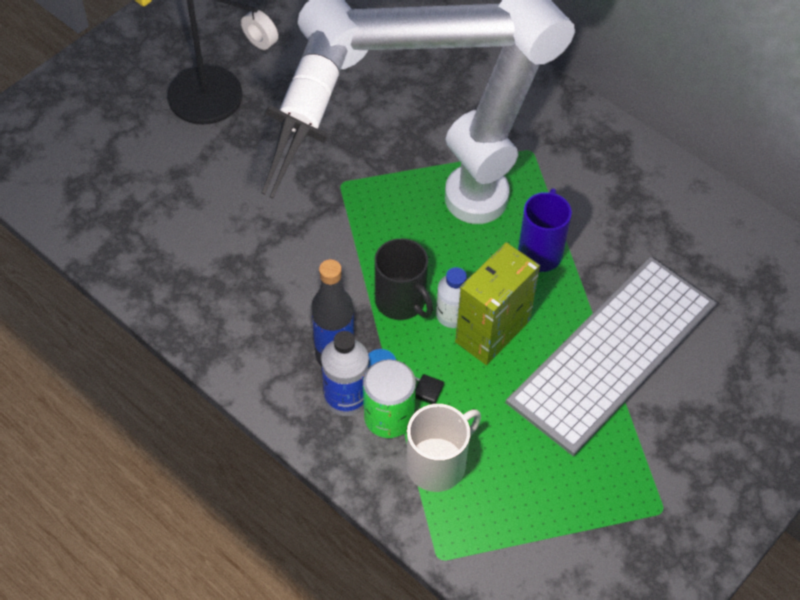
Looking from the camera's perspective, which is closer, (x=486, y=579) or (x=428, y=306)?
(x=486, y=579)

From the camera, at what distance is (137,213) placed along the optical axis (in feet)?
7.149

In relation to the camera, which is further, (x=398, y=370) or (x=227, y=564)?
(x=227, y=564)

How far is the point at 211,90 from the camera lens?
2.308 meters

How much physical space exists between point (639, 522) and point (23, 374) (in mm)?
1655

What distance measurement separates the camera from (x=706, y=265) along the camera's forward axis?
84.20 inches

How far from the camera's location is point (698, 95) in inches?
84.95

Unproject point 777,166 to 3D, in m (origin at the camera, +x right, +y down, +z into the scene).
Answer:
(0.606, -0.214, 2.136)

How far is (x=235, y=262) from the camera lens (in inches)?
83.81

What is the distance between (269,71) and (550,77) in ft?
1.630

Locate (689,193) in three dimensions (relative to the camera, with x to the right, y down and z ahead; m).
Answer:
(0.482, -0.177, 2.218)

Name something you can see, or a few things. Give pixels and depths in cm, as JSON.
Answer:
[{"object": "keyboard", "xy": [610, 355], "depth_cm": 202.4}]

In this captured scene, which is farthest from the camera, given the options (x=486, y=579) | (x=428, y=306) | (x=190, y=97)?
(x=190, y=97)

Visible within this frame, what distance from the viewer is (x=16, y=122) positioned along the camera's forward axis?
7.482 feet

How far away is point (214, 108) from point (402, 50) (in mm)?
358

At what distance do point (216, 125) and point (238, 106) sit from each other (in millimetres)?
53

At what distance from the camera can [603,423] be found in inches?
77.54

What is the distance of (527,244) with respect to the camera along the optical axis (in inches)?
82.01
